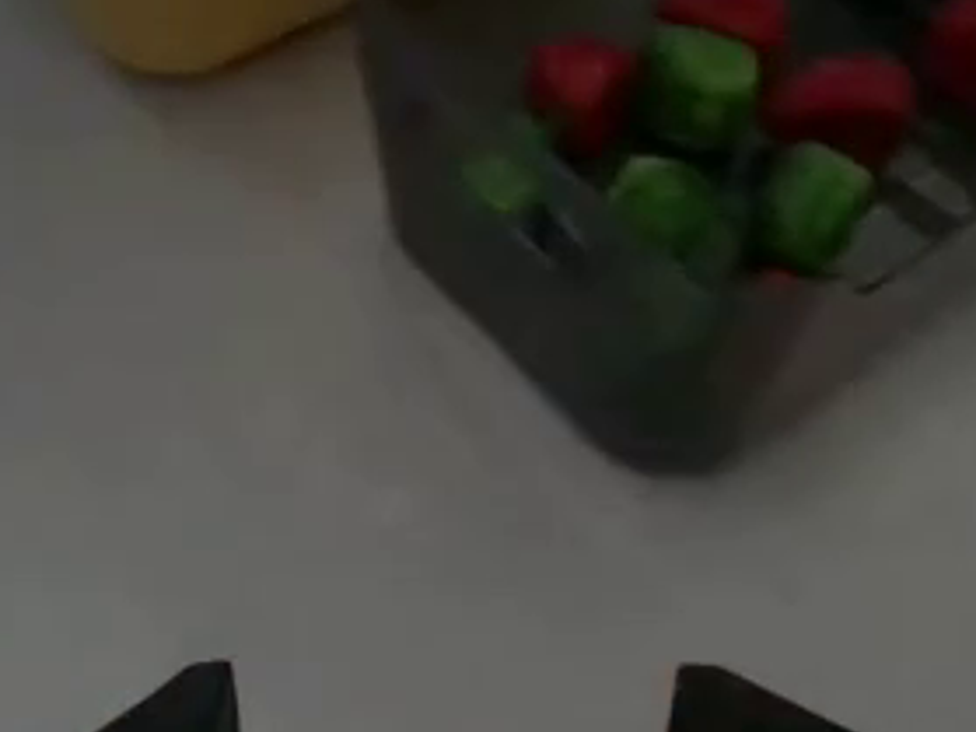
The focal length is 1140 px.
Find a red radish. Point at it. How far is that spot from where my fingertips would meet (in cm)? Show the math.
Where the fingertips would meet: at (469, 709), depth ≈ 10.9 cm
Red radish: at (578, 68), depth ≈ 29.8 cm
Ahead = object depth − fingertip depth = 29.8 − 10.9 = 18.9 cm
Right of the fingertips ≈ 4.7 cm
Down from the fingertips ≈ -13.6 cm
Straight-line distance = √(ahead² + right² + down²) = √(18.9² + 4.7² + (-13.6)²) = 23.8 cm
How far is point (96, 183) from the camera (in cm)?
32.5
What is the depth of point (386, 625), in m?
0.256
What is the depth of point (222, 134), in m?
0.332
